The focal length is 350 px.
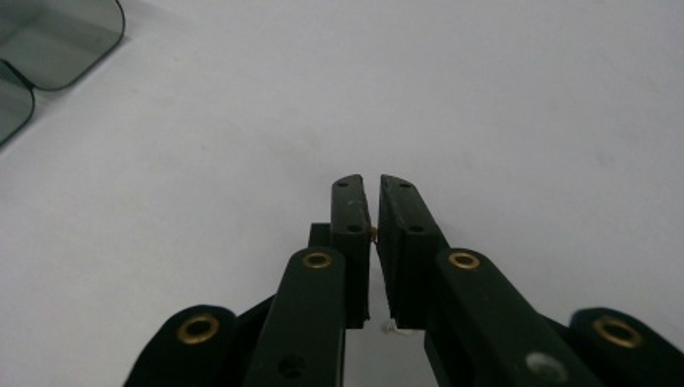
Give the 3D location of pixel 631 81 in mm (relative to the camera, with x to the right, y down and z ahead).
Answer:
(140, -54, 167)

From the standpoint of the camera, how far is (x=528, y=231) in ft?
0.433

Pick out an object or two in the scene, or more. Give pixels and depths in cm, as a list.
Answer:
- box [49, 41]: 18.5 cm

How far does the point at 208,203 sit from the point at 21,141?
98 mm

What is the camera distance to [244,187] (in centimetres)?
14.4

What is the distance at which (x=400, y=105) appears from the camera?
163 millimetres

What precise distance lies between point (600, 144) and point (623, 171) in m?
0.015

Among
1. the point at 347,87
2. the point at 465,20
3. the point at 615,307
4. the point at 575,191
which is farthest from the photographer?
the point at 465,20

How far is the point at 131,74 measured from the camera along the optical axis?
0.580 feet

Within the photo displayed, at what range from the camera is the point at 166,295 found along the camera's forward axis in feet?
0.406

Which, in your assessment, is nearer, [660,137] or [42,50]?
[660,137]

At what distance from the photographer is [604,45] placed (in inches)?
7.05

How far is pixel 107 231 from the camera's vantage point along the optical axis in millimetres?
136

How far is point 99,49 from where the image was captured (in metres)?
0.185

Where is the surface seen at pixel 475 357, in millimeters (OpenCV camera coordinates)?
(21, 26, 56)

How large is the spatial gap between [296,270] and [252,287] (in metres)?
0.062

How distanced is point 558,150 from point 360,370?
12.1 cm

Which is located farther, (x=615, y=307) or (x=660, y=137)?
(x=660, y=137)
